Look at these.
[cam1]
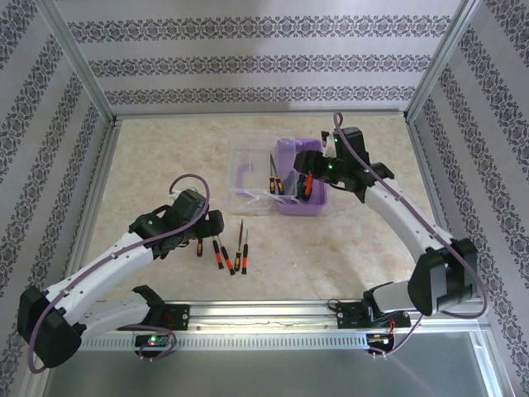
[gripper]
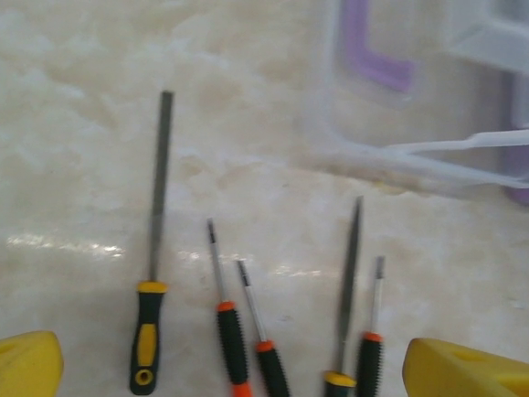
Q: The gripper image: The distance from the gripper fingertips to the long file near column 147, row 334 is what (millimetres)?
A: 113mm
